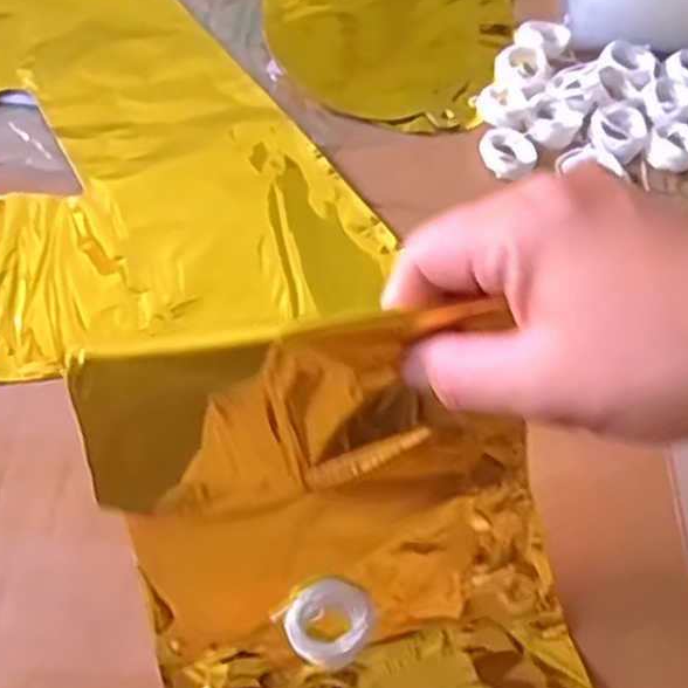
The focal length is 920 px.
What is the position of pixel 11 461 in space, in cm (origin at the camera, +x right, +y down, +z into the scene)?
(-13.4, 4.8, 36.9)

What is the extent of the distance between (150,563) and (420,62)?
30.4 centimetres

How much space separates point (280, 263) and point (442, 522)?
0.150 meters

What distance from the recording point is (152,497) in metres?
0.288

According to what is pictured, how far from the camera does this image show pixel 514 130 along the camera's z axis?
45.7 centimetres

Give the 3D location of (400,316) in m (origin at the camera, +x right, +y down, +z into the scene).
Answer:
(0.017, -0.008, 0.276)

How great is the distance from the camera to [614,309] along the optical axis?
22.6 centimetres

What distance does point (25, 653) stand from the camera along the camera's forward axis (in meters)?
0.331

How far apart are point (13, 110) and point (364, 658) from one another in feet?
1.043

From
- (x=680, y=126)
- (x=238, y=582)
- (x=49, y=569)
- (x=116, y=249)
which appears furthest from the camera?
(x=680, y=126)

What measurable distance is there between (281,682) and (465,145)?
10.79 inches

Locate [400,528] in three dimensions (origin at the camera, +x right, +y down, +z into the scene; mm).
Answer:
(20, 65, 318)

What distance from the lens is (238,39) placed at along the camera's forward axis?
0.496 metres

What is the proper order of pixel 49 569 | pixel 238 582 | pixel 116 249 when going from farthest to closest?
pixel 116 249 → pixel 49 569 → pixel 238 582

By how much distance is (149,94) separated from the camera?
0.467 meters

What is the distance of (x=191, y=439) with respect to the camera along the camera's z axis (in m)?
0.282

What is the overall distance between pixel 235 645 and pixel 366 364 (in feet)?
0.371

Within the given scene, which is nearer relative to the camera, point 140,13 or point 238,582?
point 238,582

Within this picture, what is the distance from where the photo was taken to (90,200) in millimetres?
432

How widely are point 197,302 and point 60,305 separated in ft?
0.194

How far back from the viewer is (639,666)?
33.0cm
